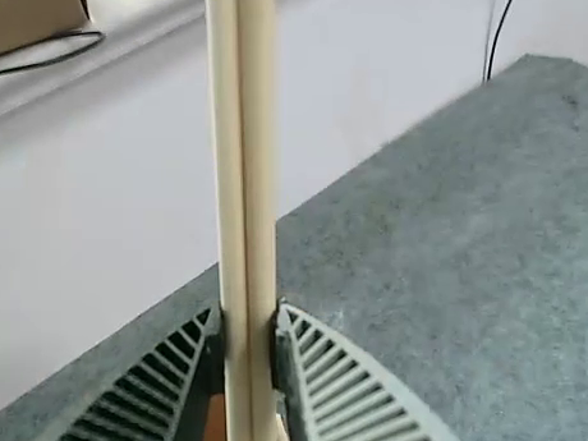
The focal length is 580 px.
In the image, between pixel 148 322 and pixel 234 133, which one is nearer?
pixel 234 133

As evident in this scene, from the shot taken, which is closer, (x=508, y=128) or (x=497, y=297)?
(x=497, y=297)

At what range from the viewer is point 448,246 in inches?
20.72

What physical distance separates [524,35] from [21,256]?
1.986ft

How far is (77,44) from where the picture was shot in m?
0.36

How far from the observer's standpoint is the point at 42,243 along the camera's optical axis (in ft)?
1.42

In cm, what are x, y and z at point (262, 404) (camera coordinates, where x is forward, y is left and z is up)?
(13.2, 0.7, -4.2)

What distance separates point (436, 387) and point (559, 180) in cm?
25.2

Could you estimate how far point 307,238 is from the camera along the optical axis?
0.56 m

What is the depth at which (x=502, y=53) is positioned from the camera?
69.6cm

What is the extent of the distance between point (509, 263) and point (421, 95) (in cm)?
23.0

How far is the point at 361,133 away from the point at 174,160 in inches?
8.69

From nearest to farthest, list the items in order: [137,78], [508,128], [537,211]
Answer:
1. [137,78]
2. [537,211]
3. [508,128]

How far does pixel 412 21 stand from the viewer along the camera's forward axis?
22.89 inches

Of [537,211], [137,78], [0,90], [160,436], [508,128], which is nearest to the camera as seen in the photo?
[160,436]

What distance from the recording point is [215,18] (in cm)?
10.2

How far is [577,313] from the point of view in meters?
0.46

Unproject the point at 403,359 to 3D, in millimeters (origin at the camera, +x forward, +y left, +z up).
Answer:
(451, -84, -108)

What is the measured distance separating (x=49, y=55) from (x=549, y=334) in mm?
401

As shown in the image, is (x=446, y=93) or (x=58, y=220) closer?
(x=58, y=220)

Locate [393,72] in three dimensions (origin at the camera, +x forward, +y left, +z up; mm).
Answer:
(598, -101, 151)

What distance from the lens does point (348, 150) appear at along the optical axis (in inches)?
23.99

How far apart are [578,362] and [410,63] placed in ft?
1.09
